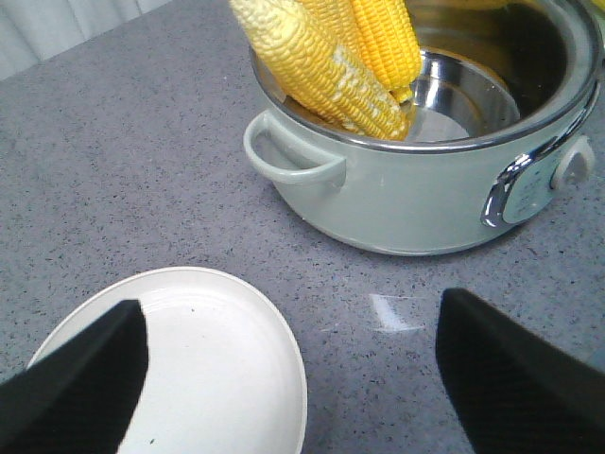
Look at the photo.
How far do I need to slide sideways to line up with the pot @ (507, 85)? Roughly 18.2 centimetres right.
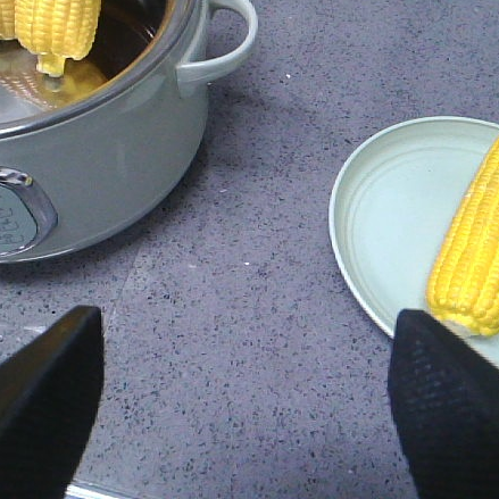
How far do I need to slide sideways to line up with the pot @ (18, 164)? Roughly 10.8 centimetres left.
